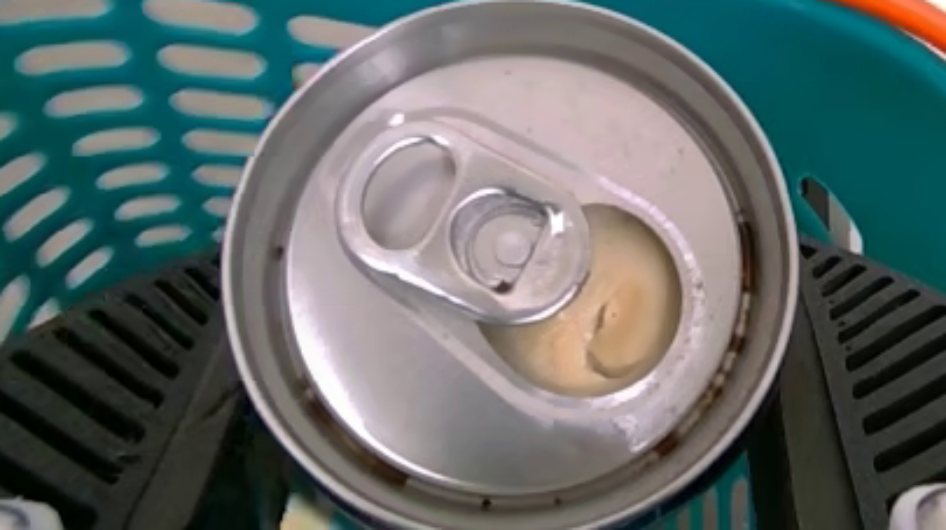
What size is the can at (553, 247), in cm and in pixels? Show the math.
Actual size ~ 6.2 cm
Endpoints: (274, 434), (750, 116)
Size in pixels = sqrt((750 - 274)**2 + (434 - 116)**2) = 572 px
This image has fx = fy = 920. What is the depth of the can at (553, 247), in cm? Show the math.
Distance = focal length * actual size / size in pixels = 920 * 6.2 / 572 = 10.0 cm
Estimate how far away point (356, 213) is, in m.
0.100
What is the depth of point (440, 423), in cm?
9.6
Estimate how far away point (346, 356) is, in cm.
9.9
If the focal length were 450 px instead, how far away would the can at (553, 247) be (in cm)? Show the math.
Distance = focal length * actual size / size in pixels = 450 * 6.2 / 572 = 4.9 cm
